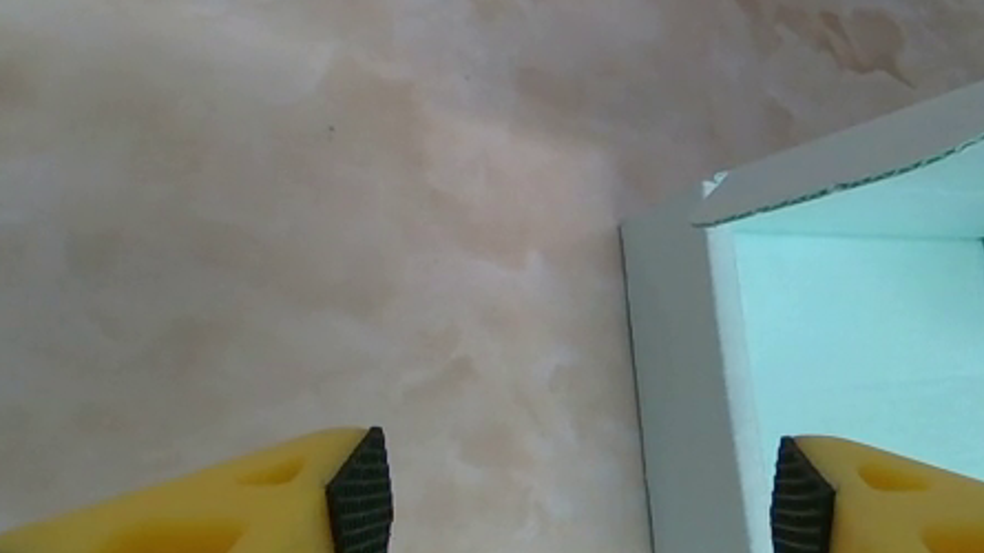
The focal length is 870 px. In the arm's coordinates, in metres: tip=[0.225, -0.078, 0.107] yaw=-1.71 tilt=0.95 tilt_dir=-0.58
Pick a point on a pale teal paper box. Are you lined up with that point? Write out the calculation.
Pale teal paper box: at (903, 284)
Where the gripper would land if lowered straight down: (330, 483)
Error right in the image ≈ 0.170 m
Error up in the image ≈ 0.060 m
Image right, in the arm's axes = (cos(yaw), sin(yaw)) = (cos(-1.71), sin(-1.71)) = (-0.139, -0.990)
Image up, in the arm's axes = (-sin(yaw), cos(yaw)) = (0.990, -0.139)
Move = error right × image right + error up × image up = 0.170 × (-0.139, -0.990) + 0.060 × (0.990, -0.139) = (0.036, -0.177) m
Goal = tip + move = (0.225, -0.078) + (0.036, -0.177) = (0.261, -0.255) m
Length of the move = √(0.036² + (-0.177)²) = 0.181 m
Lined up (within 0.02 m)? 0.181 ≥ 0.02, so no
